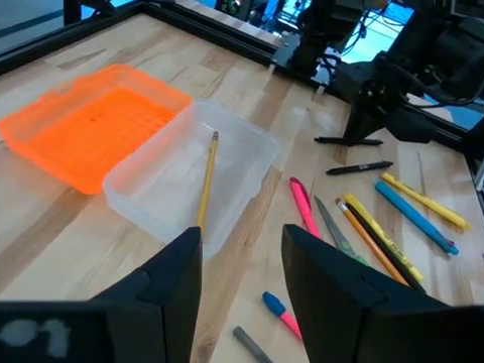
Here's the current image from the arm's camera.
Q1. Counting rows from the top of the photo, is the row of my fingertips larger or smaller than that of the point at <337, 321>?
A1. Smaller.

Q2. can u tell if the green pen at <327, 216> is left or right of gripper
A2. Right.

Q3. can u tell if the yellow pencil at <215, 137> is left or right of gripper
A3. Left.

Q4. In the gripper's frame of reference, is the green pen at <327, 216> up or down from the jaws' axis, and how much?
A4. Down 123 mm.

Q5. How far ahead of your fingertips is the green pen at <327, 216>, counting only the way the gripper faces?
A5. 280 mm.

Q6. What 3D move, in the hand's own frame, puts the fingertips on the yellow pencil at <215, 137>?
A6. Left 13 mm, then down 38 mm, then forward 355 mm.

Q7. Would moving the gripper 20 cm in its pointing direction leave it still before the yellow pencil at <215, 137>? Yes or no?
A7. Yes.

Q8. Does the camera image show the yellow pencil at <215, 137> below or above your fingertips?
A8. Above.

